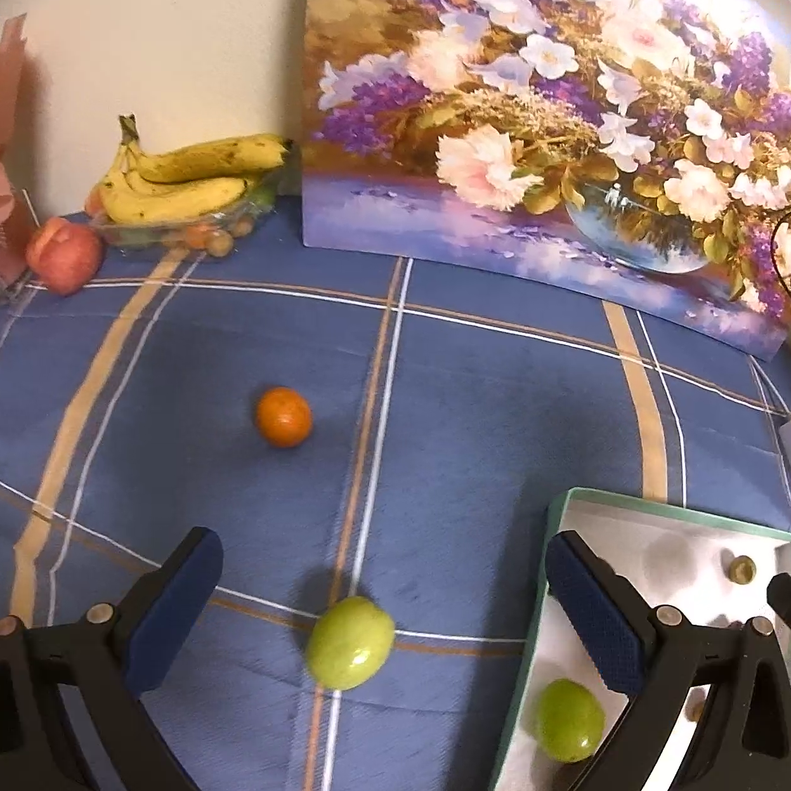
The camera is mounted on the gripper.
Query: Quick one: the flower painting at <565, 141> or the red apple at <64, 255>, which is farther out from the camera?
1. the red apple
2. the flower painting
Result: 1
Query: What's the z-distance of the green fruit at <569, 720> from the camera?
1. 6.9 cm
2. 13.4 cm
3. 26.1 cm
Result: 2
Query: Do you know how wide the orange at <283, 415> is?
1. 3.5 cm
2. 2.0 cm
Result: 1
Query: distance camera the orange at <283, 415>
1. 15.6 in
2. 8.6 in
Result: 2
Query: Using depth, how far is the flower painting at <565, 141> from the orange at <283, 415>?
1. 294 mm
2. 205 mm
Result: 1
